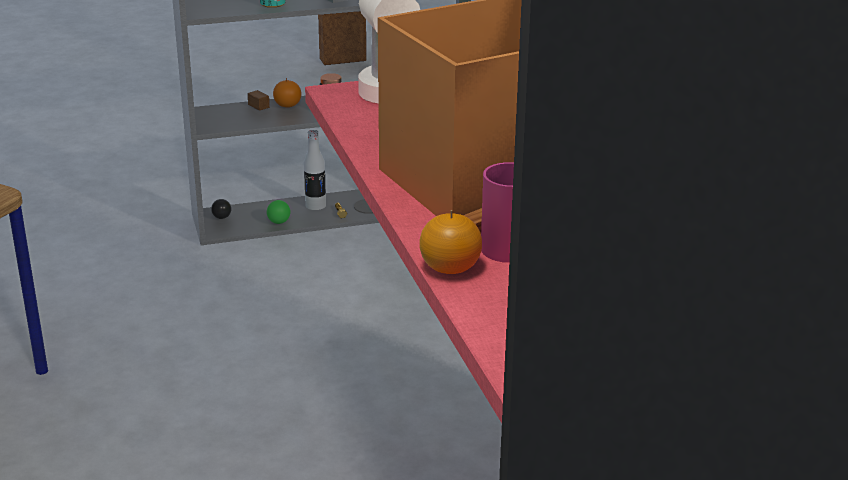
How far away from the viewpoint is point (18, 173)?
3.840 meters

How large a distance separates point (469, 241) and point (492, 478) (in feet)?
4.057

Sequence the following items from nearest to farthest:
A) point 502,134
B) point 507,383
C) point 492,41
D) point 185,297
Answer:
point 507,383 < point 502,134 < point 492,41 < point 185,297

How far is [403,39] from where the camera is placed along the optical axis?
62.81 inches

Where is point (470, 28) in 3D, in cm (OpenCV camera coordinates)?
(6.4, -28.9, 171.9)

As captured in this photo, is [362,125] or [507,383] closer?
[507,383]

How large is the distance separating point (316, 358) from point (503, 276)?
5.048 feet

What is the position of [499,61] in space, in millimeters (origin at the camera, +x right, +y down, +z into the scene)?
(91, -216, 1523)

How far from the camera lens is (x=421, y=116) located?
1.601 metres

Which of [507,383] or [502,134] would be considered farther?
[502,134]

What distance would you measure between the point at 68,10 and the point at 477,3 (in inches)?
151.94

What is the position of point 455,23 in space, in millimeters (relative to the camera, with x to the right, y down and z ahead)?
(43, -293, 1703)

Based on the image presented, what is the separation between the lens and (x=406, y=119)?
1641 millimetres

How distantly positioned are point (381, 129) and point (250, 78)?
114.77 inches

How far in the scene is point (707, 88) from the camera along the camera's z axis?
1.121 m

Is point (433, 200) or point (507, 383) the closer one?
point (507, 383)

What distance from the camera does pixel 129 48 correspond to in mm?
4803

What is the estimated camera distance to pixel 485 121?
1.552 m

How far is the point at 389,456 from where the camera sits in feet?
8.716

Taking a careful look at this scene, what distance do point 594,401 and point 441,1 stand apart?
4.242 metres

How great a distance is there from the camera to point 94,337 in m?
3.047

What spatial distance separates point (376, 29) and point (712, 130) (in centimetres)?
84.5

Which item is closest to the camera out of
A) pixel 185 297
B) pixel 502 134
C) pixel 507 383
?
pixel 507 383
